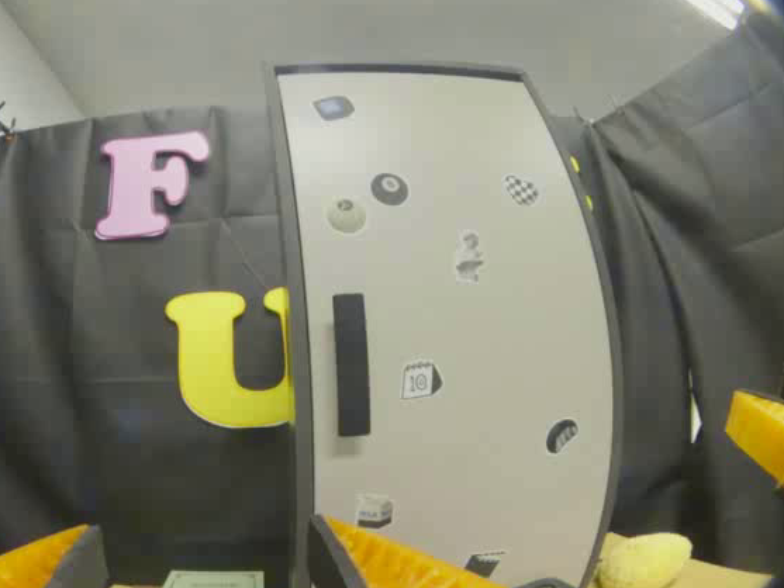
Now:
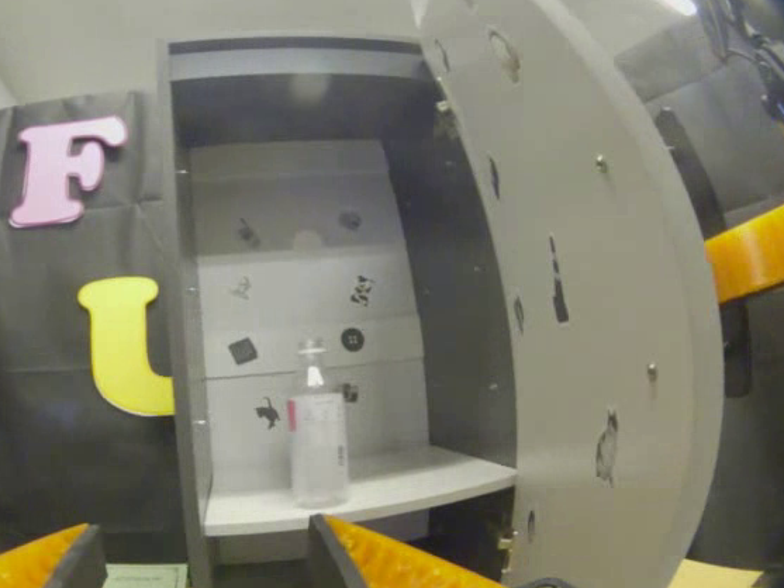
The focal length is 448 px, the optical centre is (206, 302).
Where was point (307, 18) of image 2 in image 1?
[371, 33]
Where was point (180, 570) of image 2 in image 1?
[257, 577]
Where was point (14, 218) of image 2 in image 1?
[100, 230]
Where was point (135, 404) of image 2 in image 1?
[222, 416]
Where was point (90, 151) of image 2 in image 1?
[174, 165]
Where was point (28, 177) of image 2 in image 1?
[113, 190]
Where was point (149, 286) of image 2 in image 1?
[237, 301]
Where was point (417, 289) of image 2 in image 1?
hidden
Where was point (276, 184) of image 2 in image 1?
hidden
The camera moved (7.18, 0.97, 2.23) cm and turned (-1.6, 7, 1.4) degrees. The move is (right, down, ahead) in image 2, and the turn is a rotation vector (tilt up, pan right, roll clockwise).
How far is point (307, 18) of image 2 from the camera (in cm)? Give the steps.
In image 1: (371, 33)
Lens distortion: too large to triangulate
Depth ≈ 193.1 cm
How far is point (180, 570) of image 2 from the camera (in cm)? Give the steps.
In image 1: (257, 577)
Lens distortion: too large to triangulate
Depth ≈ 68.8 cm
